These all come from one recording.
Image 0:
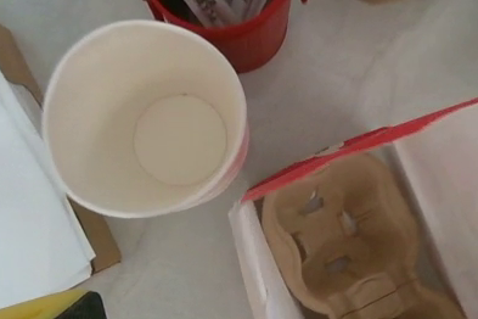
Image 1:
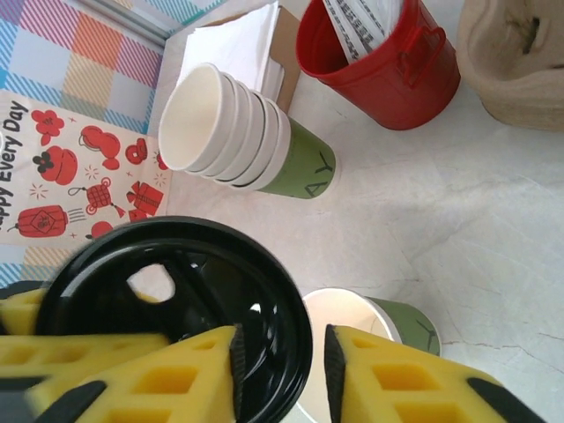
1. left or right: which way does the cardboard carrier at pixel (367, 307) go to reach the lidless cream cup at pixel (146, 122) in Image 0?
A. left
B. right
A. left
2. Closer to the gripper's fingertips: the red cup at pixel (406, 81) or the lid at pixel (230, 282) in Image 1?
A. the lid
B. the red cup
A. the lid
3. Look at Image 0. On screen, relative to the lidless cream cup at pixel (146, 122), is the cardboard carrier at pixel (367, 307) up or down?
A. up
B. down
B. down
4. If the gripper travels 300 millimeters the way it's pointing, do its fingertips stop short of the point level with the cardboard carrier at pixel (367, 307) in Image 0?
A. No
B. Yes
A. No
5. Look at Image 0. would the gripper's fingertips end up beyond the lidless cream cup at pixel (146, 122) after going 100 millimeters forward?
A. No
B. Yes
A. No
